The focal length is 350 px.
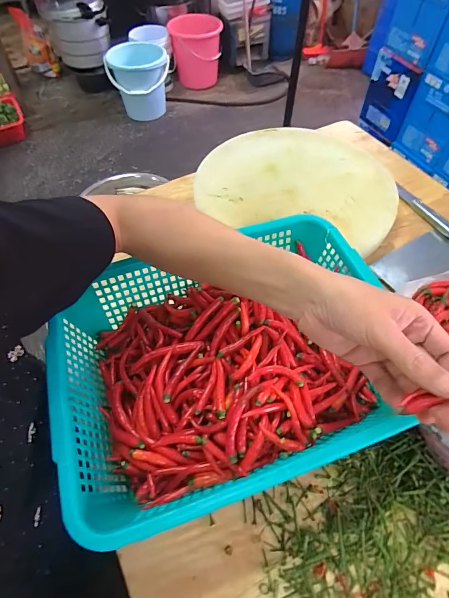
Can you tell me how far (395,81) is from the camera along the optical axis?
135.7 centimetres

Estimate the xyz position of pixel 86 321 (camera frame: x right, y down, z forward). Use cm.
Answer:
(-18.4, 3.0, 46.6)

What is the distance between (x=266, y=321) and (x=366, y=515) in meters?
0.24

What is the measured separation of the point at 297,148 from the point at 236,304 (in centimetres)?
45.0

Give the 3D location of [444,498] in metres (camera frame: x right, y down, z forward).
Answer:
(0.245, 0.221, 0.387)

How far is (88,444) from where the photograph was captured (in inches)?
14.29

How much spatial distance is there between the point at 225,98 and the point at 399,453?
2.49m

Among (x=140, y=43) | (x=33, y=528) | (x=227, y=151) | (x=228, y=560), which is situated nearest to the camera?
(x=33, y=528)

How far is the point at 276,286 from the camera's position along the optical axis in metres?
0.32

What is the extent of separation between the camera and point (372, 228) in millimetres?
591

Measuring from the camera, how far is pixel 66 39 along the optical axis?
2047 millimetres

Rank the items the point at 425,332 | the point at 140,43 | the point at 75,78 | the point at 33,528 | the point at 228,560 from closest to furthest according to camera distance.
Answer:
the point at 425,332 → the point at 33,528 → the point at 228,560 → the point at 140,43 → the point at 75,78

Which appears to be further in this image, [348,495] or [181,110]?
[181,110]

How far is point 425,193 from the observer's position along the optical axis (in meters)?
0.69

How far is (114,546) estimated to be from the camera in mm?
288

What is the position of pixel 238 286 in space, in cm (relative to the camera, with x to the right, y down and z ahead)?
(1.4, -1.3, 33.9)

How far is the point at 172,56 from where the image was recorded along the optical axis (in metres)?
2.21

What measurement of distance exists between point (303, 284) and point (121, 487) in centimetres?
30.3

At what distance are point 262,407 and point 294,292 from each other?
0.13 metres

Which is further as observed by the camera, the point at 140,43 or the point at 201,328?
the point at 140,43

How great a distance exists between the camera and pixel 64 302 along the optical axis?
0.37 metres

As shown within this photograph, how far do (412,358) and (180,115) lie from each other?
7.778 feet
